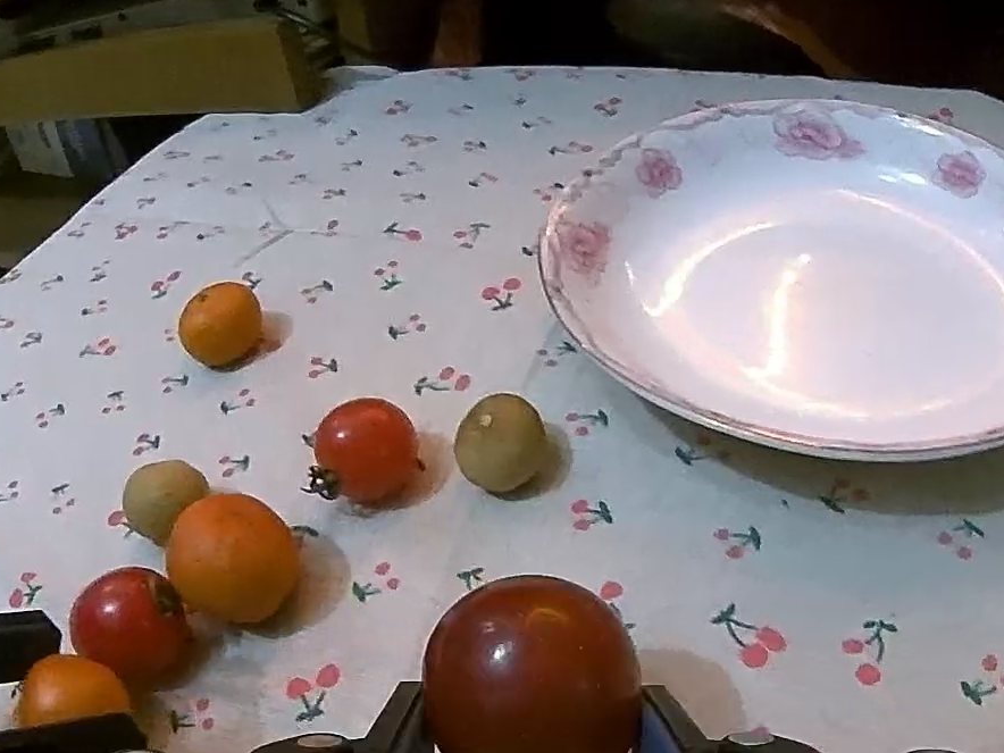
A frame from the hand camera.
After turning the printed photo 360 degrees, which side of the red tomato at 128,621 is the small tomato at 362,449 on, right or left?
right
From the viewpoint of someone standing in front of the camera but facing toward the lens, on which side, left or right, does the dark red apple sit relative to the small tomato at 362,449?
left
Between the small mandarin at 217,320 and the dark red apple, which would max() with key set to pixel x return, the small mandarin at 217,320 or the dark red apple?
the dark red apple
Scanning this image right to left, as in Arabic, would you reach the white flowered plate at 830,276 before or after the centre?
before
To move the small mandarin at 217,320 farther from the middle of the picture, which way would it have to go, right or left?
left
